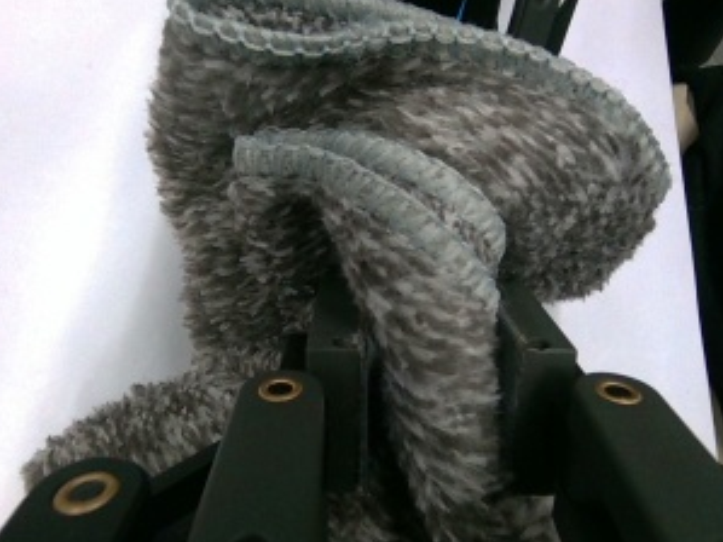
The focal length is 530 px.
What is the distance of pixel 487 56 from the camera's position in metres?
0.08

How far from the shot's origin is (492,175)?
0.08 meters

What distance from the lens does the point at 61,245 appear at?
16.6cm

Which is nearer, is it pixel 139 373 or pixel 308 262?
pixel 308 262

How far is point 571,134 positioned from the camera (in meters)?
0.08

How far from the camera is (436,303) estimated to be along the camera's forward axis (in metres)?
0.08

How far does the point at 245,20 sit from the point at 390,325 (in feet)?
0.17

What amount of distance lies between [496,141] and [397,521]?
0.210ft

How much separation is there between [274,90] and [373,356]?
45 mm

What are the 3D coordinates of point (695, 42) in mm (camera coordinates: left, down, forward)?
(-280, -192, 432)

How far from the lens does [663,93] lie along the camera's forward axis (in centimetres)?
20.4

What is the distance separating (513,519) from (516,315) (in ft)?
0.10

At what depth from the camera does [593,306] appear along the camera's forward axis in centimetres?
17.3

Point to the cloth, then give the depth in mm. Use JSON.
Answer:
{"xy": [402, 223], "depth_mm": 77}

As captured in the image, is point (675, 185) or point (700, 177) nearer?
point (675, 185)

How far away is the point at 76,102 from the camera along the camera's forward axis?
0.18 meters

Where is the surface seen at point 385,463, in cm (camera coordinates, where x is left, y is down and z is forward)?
(-0.4, 3.2, 8.7)

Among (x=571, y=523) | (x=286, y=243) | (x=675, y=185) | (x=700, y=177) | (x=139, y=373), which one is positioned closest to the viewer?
(x=571, y=523)
